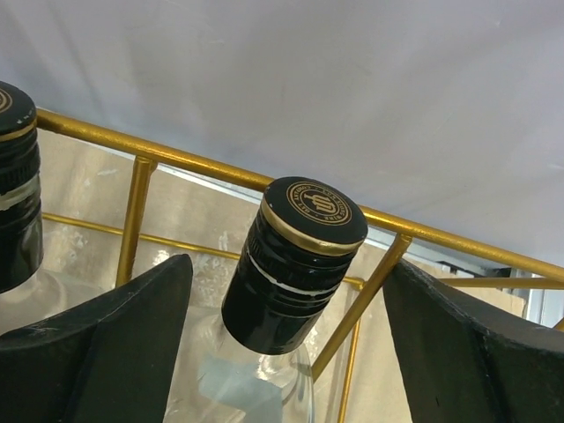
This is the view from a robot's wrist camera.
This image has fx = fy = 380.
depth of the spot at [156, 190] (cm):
31
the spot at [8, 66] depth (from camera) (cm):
28
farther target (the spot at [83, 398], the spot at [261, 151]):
spot at [261, 151]
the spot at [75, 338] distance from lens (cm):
7
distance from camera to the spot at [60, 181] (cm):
29
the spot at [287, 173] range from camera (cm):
31
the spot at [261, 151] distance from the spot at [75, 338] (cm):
23
